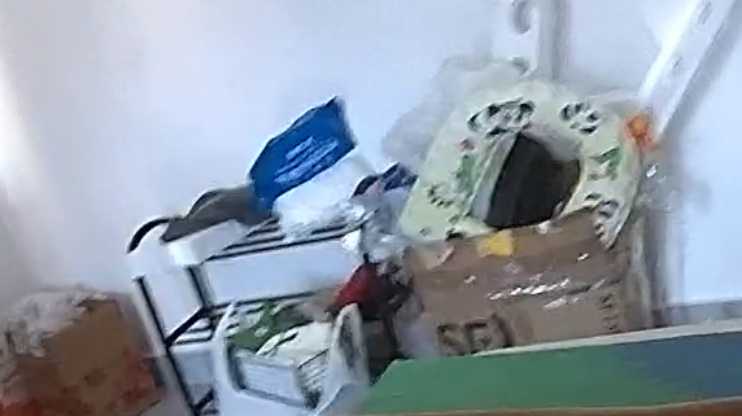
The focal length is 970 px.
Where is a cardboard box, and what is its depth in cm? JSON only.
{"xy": [528, 287], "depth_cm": 174.6}
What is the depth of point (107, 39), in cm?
221.6
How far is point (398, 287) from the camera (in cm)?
204.7
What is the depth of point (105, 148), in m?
2.368
